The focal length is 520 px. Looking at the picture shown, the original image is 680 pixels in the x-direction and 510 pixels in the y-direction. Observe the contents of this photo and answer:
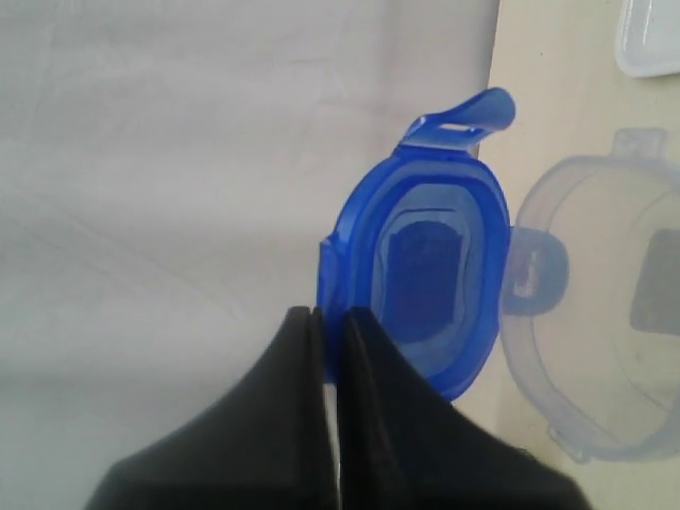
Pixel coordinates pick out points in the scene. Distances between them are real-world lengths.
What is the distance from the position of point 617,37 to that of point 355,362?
37.7 cm

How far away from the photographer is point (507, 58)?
1.737 feet

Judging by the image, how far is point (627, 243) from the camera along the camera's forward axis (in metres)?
0.349

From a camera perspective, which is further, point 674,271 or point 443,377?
point 674,271

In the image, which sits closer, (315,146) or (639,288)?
(639,288)

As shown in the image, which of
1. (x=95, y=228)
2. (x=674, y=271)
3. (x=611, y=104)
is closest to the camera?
(x=674, y=271)

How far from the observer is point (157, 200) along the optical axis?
0.521 metres

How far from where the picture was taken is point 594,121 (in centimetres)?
39.3

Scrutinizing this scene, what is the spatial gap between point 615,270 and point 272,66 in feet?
1.185

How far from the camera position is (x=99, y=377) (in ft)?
1.721

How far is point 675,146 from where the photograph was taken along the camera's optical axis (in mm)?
319

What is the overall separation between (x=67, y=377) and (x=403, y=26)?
489 millimetres

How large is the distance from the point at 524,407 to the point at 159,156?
408 mm

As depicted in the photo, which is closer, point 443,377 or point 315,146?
point 443,377

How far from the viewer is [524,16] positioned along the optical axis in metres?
0.504

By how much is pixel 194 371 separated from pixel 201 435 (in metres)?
0.505

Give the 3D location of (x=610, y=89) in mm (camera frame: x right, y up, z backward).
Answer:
(196, 101, -379)

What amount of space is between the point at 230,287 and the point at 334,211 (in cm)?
13.3

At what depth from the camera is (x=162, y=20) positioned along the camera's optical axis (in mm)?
509

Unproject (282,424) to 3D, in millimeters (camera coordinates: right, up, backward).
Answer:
(-7, -25, -68)

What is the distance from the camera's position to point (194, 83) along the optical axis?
0.518m

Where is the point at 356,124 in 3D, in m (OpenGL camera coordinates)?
(0.019, 0.111, -0.546)

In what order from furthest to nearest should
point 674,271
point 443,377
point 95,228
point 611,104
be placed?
point 95,228 → point 611,104 → point 674,271 → point 443,377
